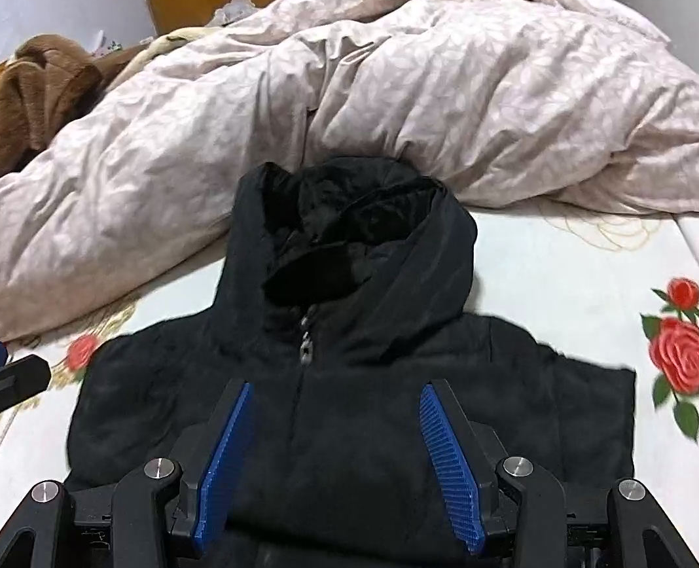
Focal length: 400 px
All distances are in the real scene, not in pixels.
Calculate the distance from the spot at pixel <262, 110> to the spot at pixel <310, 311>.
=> ~27.7 cm
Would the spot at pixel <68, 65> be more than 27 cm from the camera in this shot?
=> yes
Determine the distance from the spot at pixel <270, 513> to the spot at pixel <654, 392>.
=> ~35.5 cm
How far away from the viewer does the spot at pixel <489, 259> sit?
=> ~45.5 cm
